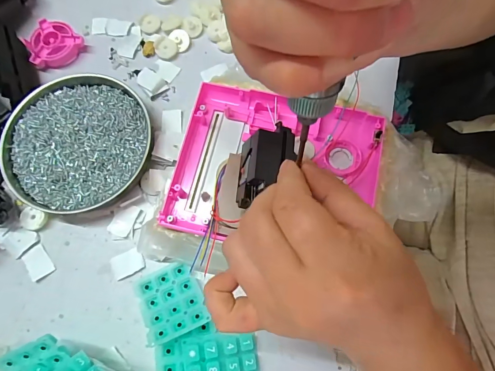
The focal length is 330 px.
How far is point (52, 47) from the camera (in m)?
0.343
